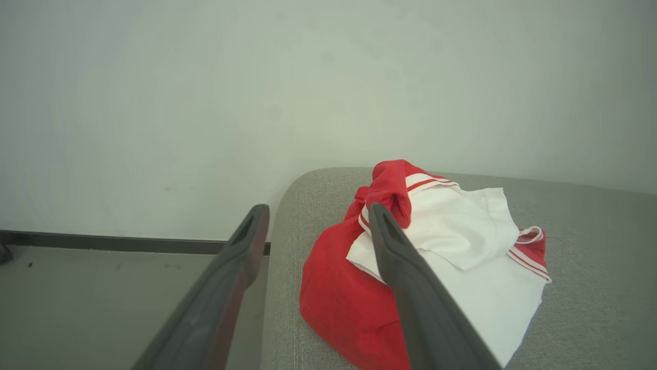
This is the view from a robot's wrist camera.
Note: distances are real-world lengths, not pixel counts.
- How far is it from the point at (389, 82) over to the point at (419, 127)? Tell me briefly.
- roughly 10.4 cm
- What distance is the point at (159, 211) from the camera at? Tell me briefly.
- 57.4 cm.
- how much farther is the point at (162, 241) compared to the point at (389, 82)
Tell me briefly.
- By about 20.7 cm.
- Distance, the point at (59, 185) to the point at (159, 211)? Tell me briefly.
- The distance is about 20.4 cm.
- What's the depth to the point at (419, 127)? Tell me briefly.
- The point at (419, 127) sits about 47.3 cm away.
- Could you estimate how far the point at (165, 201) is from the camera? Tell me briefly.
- I'd estimate 55.3 cm.
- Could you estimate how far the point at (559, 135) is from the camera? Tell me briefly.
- Depth: 49.1 cm.
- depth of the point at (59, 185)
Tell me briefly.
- It's roughly 51.1 cm from the lens.
